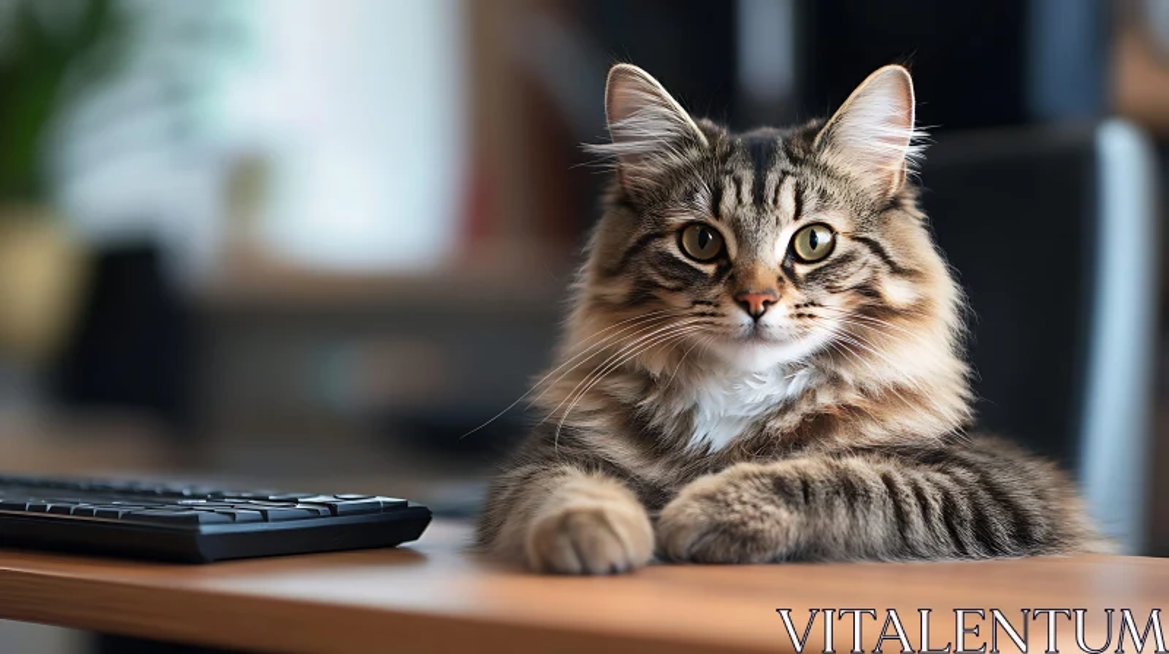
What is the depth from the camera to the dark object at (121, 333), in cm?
391.6
